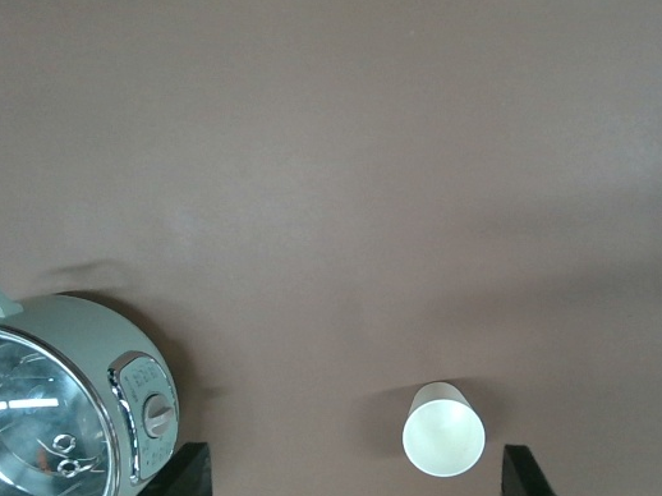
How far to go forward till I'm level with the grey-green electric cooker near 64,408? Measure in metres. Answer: 0.307 metres
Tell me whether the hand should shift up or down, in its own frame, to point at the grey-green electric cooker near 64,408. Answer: down
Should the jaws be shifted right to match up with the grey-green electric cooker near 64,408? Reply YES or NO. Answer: NO
